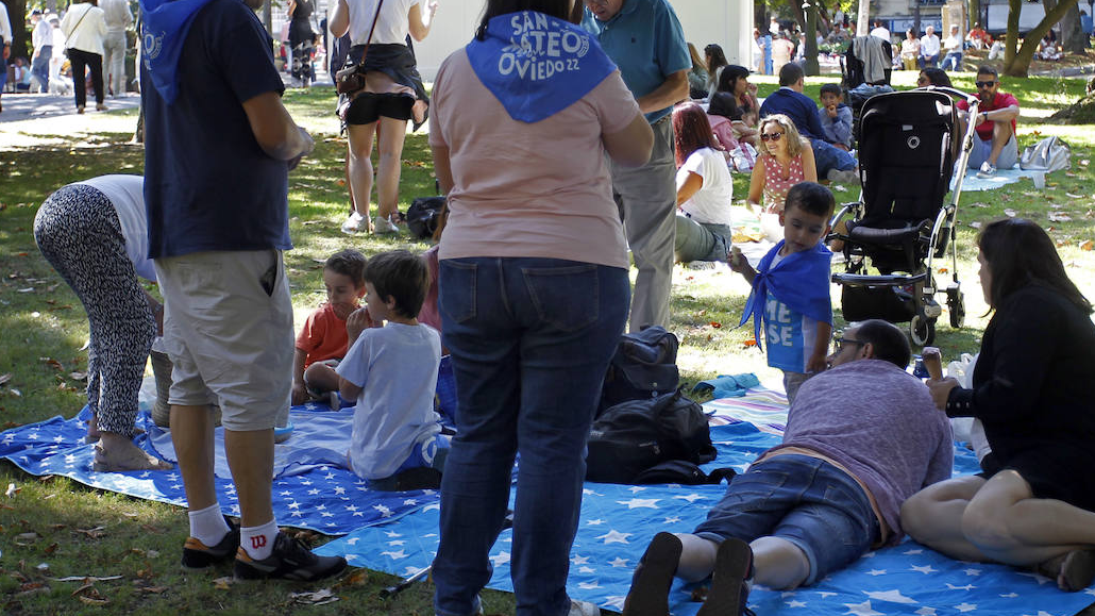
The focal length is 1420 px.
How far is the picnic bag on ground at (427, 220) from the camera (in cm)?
1006.2
